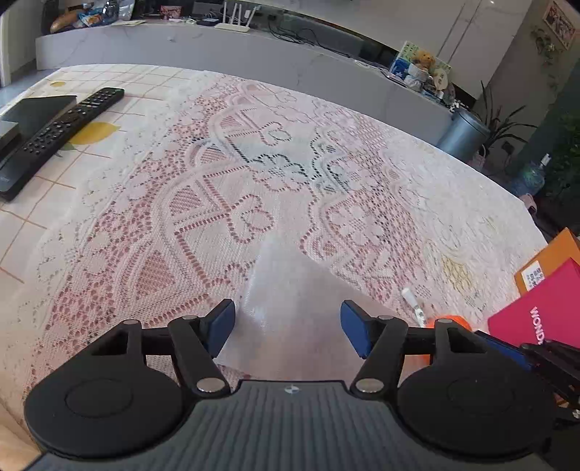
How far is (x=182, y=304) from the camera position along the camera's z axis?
0.514 feet

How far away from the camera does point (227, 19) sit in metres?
1.184

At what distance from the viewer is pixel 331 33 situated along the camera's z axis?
1314 mm

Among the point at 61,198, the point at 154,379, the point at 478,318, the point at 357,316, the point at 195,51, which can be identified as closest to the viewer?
the point at 154,379

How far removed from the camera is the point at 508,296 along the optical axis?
0.267 m

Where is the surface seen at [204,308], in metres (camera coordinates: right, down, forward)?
(-0.054, 0.041, 0.159)

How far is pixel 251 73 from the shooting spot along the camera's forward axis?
132.6 cm

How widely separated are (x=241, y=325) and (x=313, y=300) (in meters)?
0.054

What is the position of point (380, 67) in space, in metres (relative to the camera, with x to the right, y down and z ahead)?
(0.585, -1.162, 1.444)

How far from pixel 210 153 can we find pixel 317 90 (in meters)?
1.430

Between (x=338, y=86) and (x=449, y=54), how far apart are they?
0.886 meters

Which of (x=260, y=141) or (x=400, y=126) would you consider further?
(x=400, y=126)

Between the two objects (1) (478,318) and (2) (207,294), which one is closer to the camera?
(2) (207,294)

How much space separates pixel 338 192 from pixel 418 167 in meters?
0.193

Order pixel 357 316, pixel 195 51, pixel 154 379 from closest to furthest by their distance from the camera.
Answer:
pixel 154 379
pixel 357 316
pixel 195 51

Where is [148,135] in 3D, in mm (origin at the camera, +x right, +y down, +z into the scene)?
(-152, -113, 241)

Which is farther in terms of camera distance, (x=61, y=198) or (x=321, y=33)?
(x=321, y=33)

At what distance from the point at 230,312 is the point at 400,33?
74.76 inches

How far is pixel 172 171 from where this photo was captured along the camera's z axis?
0.220m

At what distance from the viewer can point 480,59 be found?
1.218 m

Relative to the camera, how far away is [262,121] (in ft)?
1.022

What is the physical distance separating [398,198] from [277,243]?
0.173 meters

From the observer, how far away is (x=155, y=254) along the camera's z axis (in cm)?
16.8
